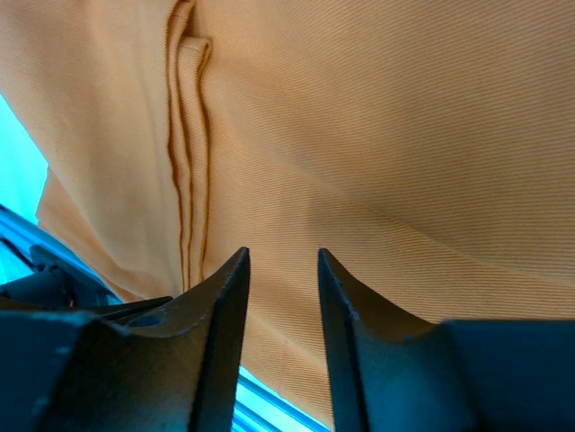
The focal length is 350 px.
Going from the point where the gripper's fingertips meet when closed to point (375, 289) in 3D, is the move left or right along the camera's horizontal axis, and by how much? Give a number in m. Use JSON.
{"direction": "right", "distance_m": 0.043}

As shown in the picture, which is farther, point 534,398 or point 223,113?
point 223,113

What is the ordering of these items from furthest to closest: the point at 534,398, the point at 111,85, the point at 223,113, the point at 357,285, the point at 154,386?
the point at 111,85 → the point at 223,113 → the point at 357,285 → the point at 154,386 → the point at 534,398

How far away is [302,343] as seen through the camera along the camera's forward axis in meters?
0.20

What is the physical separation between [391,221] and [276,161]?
68mm

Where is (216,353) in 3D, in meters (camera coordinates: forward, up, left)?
(0.078, -0.031, 0.016)

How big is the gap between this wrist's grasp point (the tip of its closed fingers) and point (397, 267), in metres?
0.05

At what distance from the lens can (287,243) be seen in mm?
195

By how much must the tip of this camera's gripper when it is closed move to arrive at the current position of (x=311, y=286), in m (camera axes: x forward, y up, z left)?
(0.041, -0.020, -0.015)

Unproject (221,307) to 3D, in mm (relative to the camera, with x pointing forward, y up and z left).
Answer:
(87, -23, 17)

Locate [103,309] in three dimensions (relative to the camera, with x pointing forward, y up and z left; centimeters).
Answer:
(22.9, -6.1, 12.1)

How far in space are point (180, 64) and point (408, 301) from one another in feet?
0.56

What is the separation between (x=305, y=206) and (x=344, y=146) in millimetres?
41

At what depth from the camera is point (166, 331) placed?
0.07 meters

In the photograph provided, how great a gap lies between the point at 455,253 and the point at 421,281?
19 millimetres

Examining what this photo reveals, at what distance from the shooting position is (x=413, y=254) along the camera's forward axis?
14.9 centimetres

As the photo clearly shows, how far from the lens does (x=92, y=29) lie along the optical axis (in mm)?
238

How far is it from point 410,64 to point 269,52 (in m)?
0.07

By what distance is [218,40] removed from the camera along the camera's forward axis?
18.5 cm

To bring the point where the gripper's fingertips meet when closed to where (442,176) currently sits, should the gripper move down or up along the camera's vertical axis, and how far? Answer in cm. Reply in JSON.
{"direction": "up", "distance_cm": 3.3}

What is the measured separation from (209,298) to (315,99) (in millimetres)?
99

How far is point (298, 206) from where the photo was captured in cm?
18.4

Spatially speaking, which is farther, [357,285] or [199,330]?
[357,285]

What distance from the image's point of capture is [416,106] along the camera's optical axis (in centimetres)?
12.9

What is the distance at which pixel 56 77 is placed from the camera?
0.843ft

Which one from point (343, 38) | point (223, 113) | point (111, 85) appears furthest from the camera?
point (111, 85)

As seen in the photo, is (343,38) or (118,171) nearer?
(343,38)
